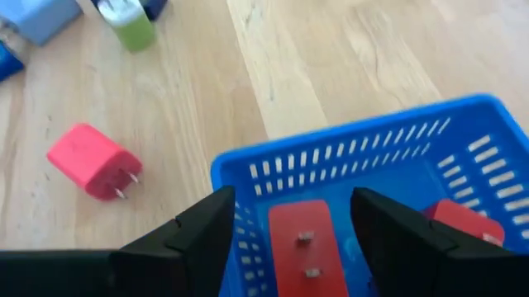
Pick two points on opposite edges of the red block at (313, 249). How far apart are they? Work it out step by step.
True size ≈ 2.7 cm
Endpoints: (272, 256), (337, 246)
Size in pixels = √((337 − 272)² + (256 − 246)²) = 66 px
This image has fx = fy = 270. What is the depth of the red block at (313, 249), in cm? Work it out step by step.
Depth = focal length × true size ÷ size in pixels = 270 × 2.7 ÷ 66 = 11.0 cm
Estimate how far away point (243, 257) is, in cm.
12.3
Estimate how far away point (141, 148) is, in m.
0.197
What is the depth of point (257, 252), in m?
0.147
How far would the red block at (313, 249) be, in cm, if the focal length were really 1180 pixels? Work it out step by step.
Depth = focal length × true size ÷ size in pixels = 1180 × 2.7 ÷ 66 = 48.3 cm
